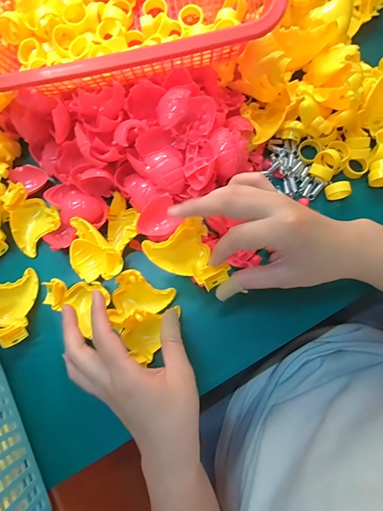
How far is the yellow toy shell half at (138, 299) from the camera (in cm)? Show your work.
Opposite edges: (112, 294), (176, 294)
Real size ≈ 6.5 cm
Apparent size = 176 - 112 = 64 px
Focal length ≈ 310 px
Distance = focal length · real size / apparent size = 310 · 6.5 / 64 = 31.5 cm
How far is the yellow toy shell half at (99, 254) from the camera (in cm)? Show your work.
Opposite edges: (70, 220), (121, 271)
Real size ≈ 7.4 cm
Apparent size = √((121 - 70)² + (271 - 220)²) = 72 px
Distance = focal length · real size / apparent size = 310 · 7.4 / 72 = 31.9 cm
